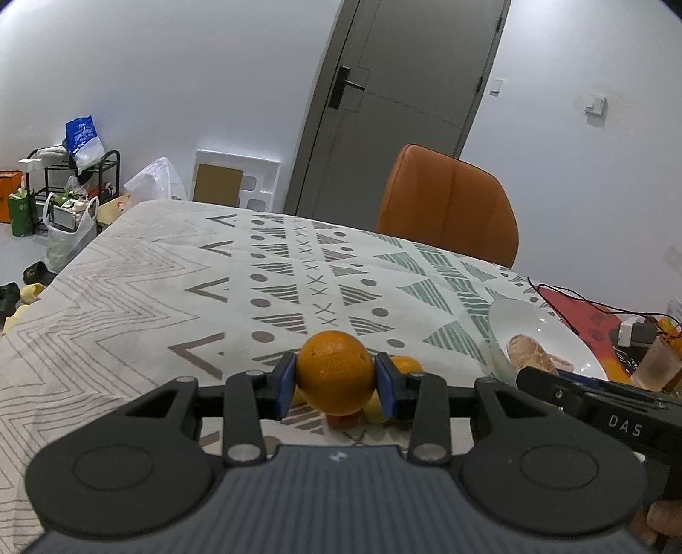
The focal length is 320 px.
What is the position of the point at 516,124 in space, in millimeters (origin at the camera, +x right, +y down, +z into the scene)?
(845, -754, 1181)

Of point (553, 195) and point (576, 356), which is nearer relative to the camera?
point (576, 356)

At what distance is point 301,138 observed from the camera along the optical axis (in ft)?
4.901

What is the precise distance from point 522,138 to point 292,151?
44.83 inches

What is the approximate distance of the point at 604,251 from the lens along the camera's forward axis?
759mm

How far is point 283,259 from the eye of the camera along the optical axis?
372mm

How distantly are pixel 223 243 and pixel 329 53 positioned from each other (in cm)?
140.7

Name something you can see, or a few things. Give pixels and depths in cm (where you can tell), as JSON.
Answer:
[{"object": "plastic cup", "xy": [654, 362]}, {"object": "rack", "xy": [73, 188], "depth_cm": 117.1}]

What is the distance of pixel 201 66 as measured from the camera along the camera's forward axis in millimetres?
1189

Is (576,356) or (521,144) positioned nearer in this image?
(576,356)

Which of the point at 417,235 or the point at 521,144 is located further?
the point at 521,144

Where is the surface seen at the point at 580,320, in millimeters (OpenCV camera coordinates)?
(519, 76, 529)

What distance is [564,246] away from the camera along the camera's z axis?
93.4 centimetres

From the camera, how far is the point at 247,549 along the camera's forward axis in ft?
0.112

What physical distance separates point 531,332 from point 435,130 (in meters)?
1.515

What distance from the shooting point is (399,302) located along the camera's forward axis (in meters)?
0.356

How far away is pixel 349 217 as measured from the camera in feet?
5.783

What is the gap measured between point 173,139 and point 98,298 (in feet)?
4.991
